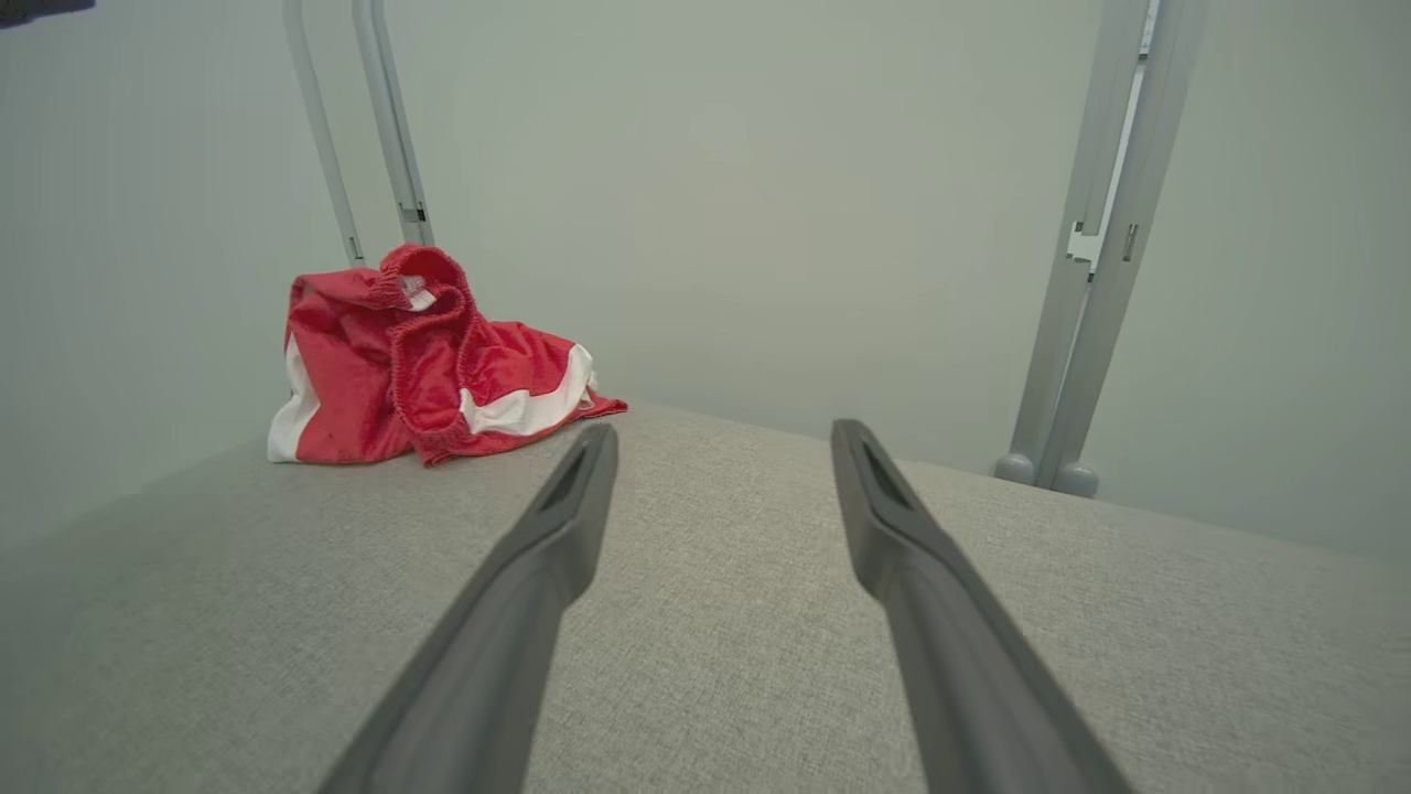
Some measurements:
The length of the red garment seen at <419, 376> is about 24.0 cm.
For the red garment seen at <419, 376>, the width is 14.7 cm.
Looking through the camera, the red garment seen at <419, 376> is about 39.3 cm away.
